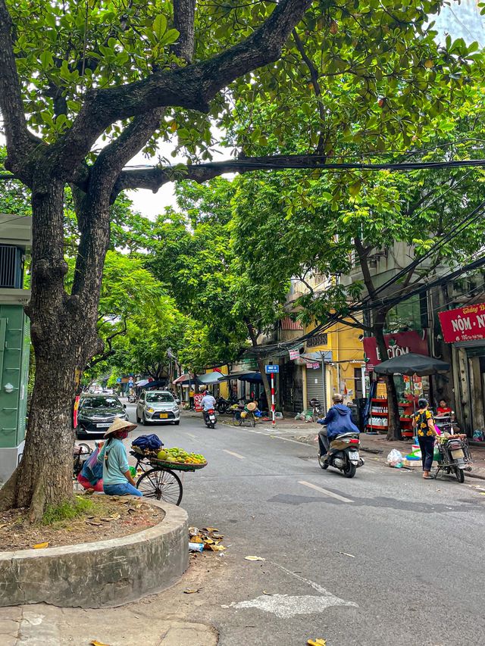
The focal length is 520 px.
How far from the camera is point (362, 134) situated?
24.1 ft

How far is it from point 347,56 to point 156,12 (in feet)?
9.61

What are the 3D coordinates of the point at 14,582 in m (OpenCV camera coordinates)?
(-1.73, 1.96, 3.95)

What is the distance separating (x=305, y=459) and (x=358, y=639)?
9.88 metres

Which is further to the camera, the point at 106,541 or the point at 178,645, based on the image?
the point at 106,541

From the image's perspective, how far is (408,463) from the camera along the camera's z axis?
12273 millimetres

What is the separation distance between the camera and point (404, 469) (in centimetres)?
1200

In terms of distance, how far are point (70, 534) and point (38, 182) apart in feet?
11.4

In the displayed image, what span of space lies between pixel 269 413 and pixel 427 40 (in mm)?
24484

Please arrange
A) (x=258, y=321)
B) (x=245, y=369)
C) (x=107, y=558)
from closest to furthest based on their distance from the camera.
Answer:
(x=107, y=558)
(x=258, y=321)
(x=245, y=369)

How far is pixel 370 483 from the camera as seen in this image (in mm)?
10000

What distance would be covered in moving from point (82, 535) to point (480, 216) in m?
11.9

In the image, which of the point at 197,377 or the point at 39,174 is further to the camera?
the point at 197,377

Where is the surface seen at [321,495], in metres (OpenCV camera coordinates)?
(1.31, 2.87, 8.67)

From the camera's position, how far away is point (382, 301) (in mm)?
15125

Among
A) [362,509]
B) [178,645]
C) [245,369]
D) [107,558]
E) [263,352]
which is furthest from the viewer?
[245,369]

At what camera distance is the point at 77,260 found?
600cm

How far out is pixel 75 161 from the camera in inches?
214

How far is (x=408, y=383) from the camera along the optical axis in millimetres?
18375

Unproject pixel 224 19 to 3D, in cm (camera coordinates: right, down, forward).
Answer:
(-25, -432, 743)

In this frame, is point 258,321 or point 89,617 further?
point 258,321

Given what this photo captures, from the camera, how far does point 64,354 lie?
17.2 ft

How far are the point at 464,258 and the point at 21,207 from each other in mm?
13361
